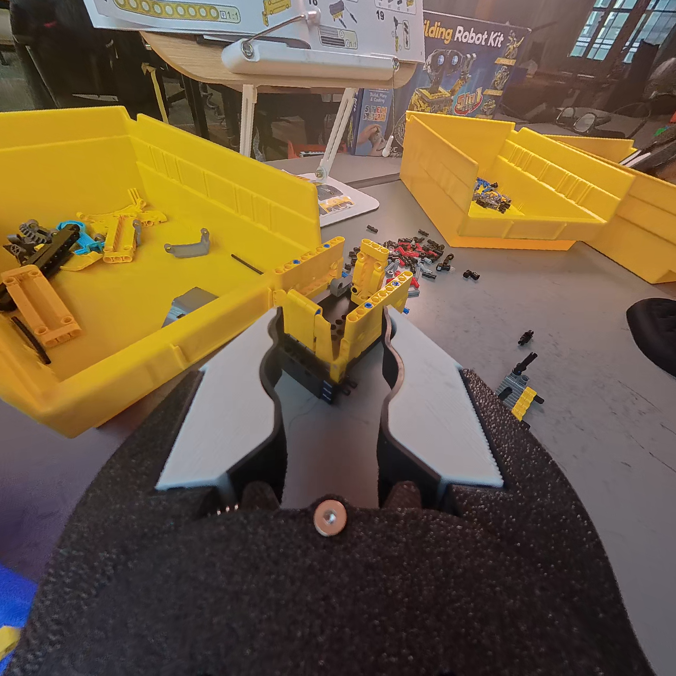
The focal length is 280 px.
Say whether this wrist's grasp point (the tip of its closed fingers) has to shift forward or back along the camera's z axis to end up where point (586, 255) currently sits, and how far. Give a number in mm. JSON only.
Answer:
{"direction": "forward", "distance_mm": 262}

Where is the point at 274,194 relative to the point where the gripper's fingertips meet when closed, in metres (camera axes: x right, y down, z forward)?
(-0.054, -0.108, 0.089)

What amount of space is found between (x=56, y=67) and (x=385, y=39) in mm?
2269

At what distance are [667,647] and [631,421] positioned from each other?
14.1 centimetres

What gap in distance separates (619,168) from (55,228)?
683 mm

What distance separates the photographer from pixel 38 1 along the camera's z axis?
1.41 metres

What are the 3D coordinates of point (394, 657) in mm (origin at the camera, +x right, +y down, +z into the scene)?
(7, 43, 38)

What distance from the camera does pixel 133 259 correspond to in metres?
0.29

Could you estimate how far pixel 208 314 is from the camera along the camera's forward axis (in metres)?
0.18

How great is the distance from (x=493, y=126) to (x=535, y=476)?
0.66 meters

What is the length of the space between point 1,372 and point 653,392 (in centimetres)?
44.3

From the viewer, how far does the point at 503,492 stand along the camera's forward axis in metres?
0.06

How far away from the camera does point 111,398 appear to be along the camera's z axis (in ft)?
0.51

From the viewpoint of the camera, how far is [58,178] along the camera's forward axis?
289 millimetres

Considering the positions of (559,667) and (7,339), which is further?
(7,339)

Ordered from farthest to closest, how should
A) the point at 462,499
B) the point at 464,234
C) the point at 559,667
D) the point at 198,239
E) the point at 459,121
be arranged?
the point at 459,121
the point at 464,234
the point at 198,239
the point at 462,499
the point at 559,667

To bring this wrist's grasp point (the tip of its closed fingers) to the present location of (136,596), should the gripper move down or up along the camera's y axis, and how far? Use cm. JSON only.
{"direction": "down", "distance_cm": 5.3}

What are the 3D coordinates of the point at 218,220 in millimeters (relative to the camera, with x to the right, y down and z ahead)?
(-127, -125, 301)

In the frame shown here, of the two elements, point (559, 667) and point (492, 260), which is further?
point (492, 260)

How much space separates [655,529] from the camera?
17.2 centimetres

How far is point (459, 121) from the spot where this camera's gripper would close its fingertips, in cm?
55.9

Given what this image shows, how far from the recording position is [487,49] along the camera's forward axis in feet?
1.78

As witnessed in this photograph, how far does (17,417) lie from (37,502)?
0.06 metres

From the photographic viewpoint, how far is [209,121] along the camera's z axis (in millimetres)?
2046

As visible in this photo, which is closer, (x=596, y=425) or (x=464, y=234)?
(x=596, y=425)

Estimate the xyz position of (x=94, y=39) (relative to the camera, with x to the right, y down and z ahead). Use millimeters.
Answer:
(-1273, -1564, 1485)

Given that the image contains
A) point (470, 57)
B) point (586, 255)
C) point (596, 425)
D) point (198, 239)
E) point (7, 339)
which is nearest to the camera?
point (7, 339)
